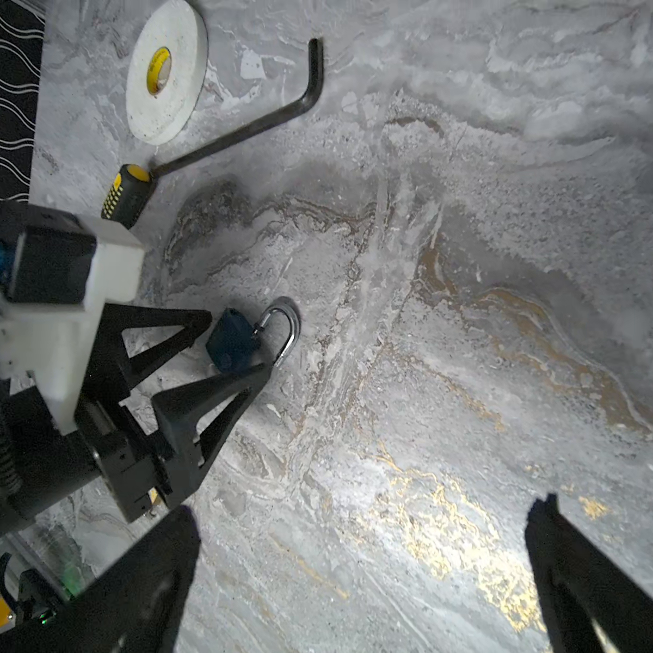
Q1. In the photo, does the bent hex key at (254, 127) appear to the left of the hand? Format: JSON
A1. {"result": true}

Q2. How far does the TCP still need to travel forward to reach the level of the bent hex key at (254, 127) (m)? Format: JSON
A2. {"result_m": 0.246}

